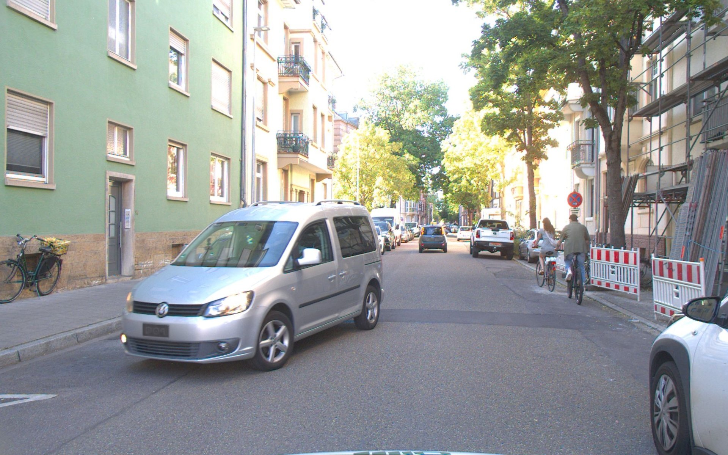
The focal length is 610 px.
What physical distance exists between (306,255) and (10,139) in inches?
278

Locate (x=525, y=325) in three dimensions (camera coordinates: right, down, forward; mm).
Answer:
(2435, 1513, 9565)

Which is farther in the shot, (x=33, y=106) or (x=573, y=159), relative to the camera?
(x=573, y=159)

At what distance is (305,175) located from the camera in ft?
110

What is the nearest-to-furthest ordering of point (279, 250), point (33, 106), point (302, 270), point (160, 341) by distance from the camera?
point (160, 341), point (302, 270), point (279, 250), point (33, 106)

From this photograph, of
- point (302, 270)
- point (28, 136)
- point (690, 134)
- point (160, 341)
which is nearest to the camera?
point (160, 341)

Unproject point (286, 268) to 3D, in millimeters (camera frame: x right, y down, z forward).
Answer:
(-945, 480, 6947)

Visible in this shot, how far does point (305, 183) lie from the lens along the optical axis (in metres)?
33.5

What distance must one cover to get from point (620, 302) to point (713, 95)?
6052mm

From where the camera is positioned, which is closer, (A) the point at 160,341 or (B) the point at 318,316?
(A) the point at 160,341

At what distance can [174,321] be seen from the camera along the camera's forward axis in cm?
634

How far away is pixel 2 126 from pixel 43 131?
1259mm

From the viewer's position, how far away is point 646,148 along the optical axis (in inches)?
879

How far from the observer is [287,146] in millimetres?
28299

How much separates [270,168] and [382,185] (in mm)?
30158

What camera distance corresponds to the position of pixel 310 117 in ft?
99.5

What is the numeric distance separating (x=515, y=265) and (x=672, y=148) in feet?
24.1

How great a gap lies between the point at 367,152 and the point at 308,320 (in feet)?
170

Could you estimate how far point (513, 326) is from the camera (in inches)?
374

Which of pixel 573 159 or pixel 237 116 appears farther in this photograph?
pixel 573 159

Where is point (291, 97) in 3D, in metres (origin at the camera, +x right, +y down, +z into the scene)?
(-3.90, -5.95, 30.19)

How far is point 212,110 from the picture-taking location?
20117 mm

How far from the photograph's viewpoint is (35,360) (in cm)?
754
